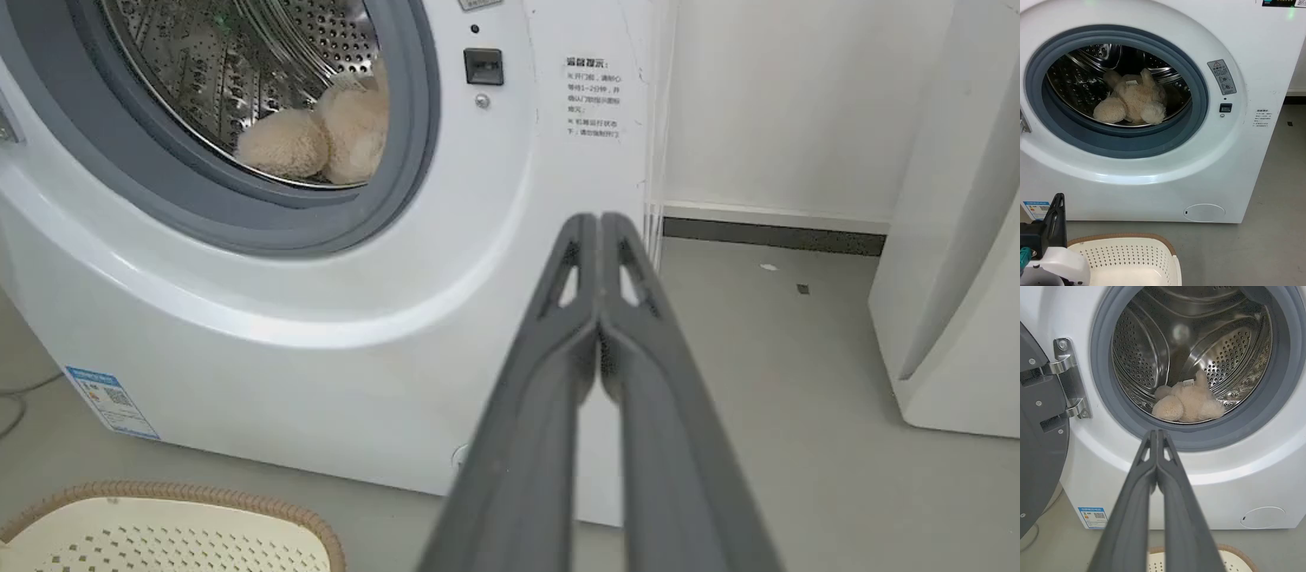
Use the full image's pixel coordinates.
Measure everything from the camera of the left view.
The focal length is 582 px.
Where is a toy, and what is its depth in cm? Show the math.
Location: (319, 136)
Edge pixels: (241, 133), (328, 149)
Apparent span = sqrt((328 - 241)^2 + (149 - 133)^2) = 88 px
Real span ≈ 7.9 cm
Depth = focal length * real span / apparent span = 582 * 7.9 / 88 = 52.2 cm
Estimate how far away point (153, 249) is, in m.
0.494
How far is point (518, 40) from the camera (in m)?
0.332
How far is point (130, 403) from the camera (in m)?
0.609
